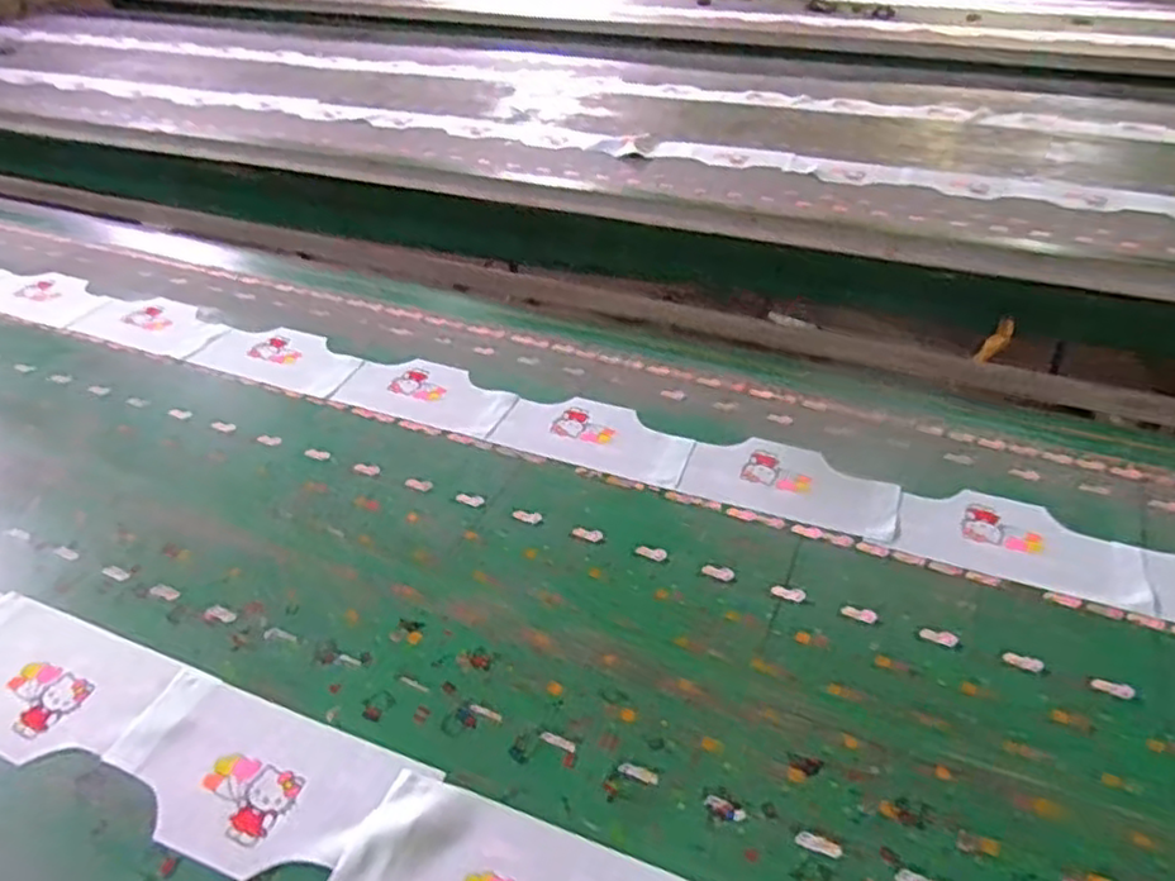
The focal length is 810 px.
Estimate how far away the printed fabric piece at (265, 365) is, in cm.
123.8
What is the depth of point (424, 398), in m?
1.16
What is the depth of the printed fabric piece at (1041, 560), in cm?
91.2
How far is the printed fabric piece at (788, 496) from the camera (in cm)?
99.6
